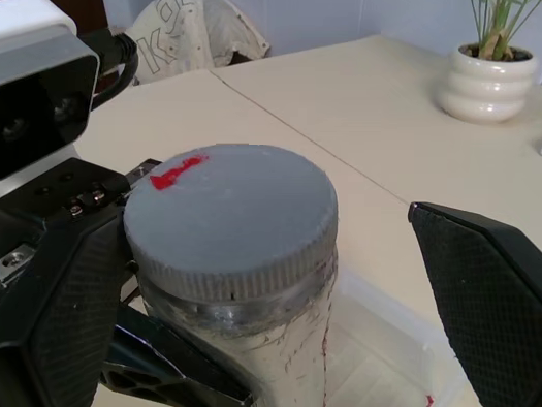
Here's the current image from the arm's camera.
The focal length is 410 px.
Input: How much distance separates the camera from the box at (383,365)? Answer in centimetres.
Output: about 25.3 cm
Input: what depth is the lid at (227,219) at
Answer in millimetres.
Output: about 91 mm
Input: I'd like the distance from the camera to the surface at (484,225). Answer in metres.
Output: about 0.079 m
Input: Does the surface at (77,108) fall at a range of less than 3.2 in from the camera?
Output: nope
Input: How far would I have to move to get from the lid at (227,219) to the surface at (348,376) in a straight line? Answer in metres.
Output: about 0.192 m
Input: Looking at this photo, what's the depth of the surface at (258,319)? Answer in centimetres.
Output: about 8.9 cm
